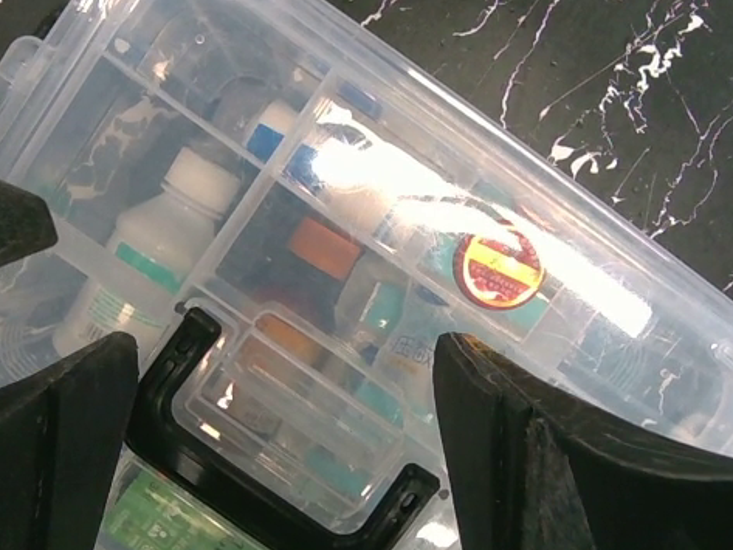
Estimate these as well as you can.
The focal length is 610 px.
[request] Are you pointing at the lid near (332, 177) closely enough that the miss is under 10 mm?
[reply] No
[request] find the forward offset of the lid near (332, 177) from the fingertips along the gripper's pointing direction
I need it in millimeters. Tell me briefly.
[reply] Approx. 35 mm.
